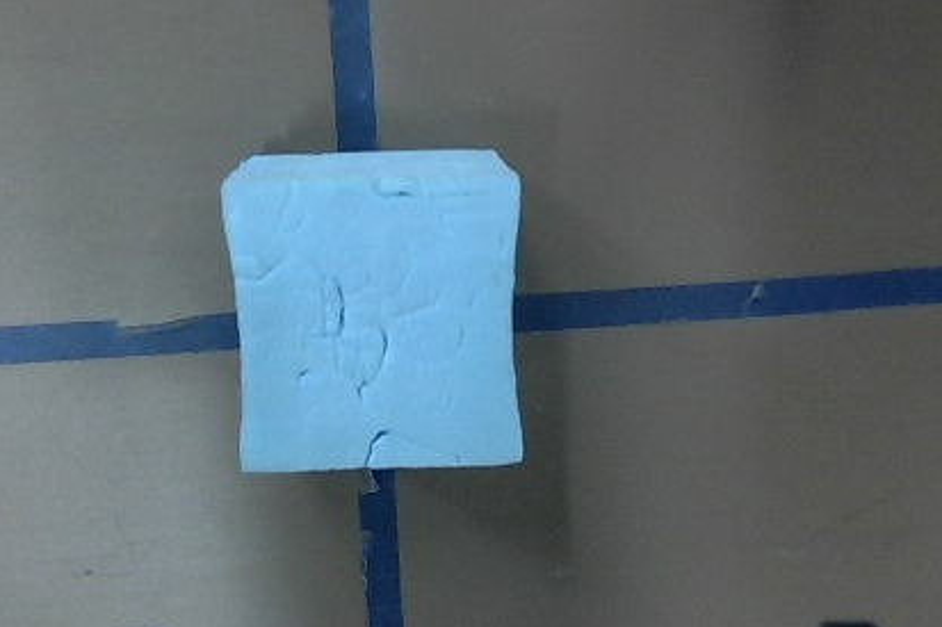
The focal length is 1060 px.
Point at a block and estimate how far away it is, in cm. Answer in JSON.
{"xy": [370, 256], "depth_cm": 20.7}
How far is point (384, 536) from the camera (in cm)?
28.3
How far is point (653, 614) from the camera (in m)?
0.290
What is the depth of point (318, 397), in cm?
21.3
